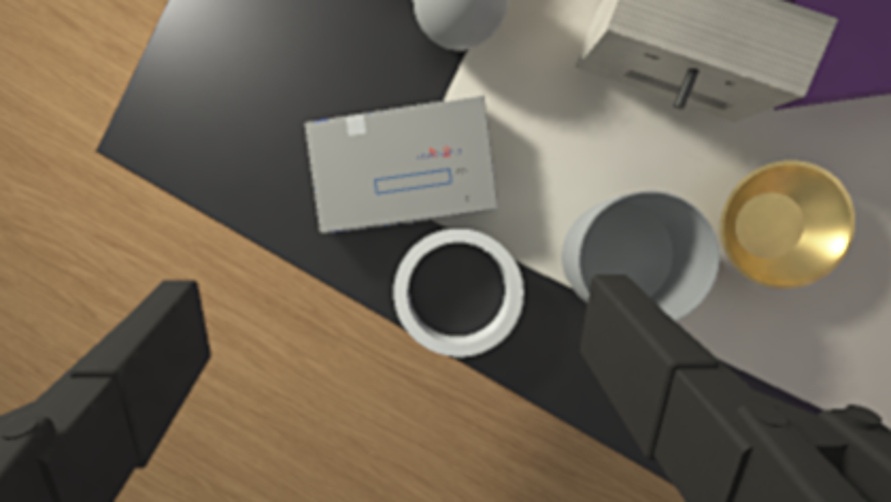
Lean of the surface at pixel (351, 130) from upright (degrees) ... 90
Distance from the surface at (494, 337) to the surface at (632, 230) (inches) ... 5
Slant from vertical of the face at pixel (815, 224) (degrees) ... 51
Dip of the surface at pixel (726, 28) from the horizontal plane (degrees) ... 0
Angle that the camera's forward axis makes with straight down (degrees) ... 2
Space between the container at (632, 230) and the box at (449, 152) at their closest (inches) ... 2
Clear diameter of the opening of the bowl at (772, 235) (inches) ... 3
